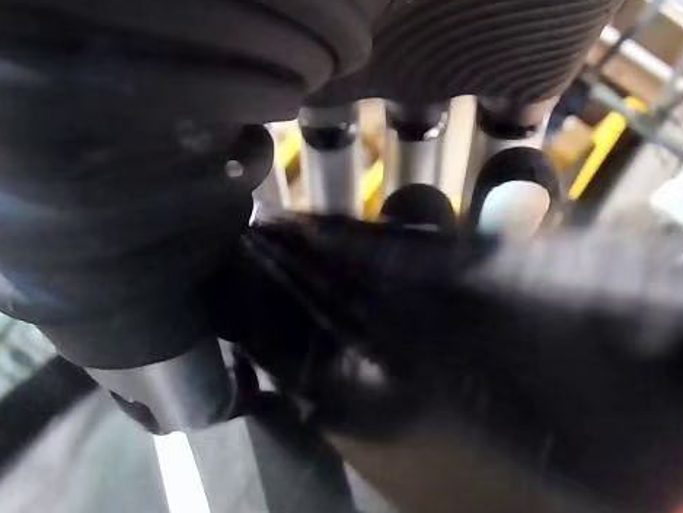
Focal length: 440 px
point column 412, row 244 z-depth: 9 centimetres
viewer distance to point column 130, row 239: 7 centimetres
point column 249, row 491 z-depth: 12 centimetres
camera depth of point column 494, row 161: 12 centimetres
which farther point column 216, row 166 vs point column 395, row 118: point column 395, row 118
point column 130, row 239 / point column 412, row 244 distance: 5 centimetres
